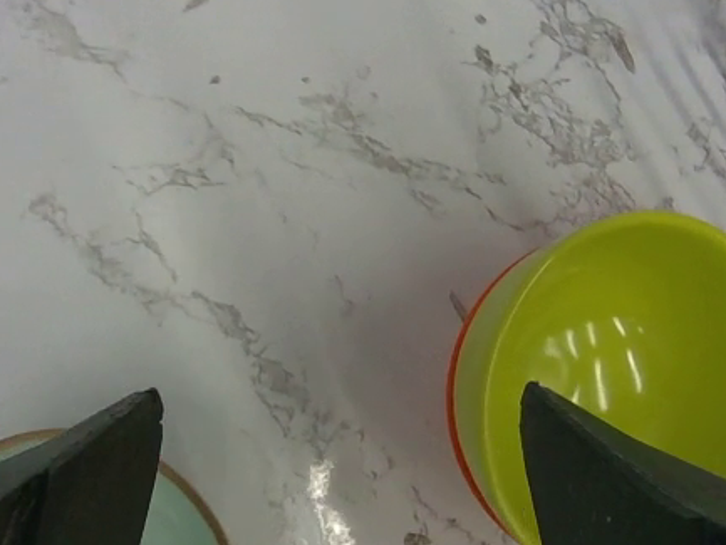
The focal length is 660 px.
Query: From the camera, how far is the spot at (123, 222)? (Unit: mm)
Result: 283
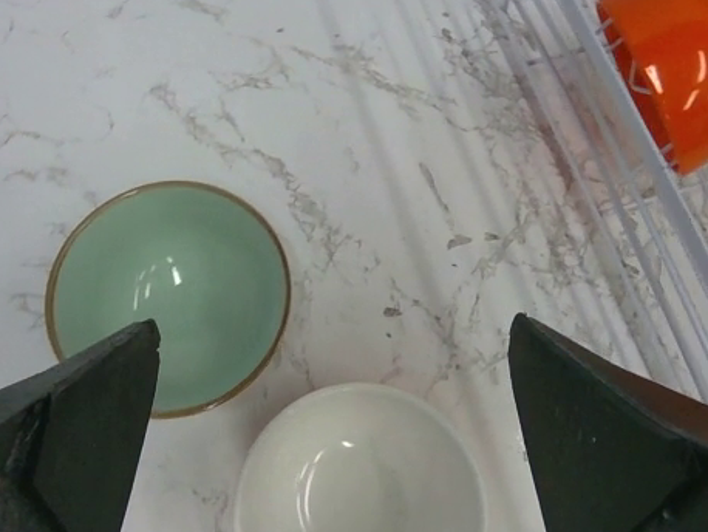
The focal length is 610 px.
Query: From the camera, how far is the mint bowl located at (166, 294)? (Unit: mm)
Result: 335
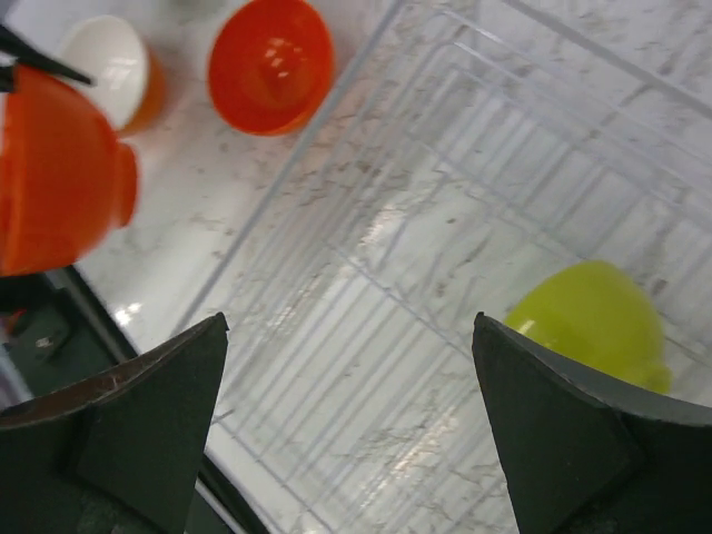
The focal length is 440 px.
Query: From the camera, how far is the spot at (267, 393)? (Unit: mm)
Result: 404
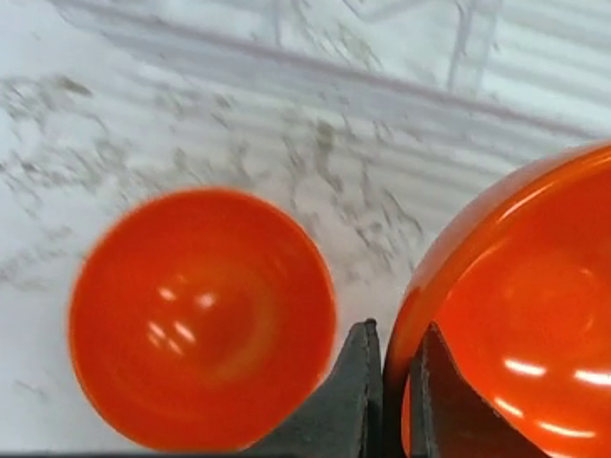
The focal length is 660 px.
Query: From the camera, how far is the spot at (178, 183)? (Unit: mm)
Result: 355
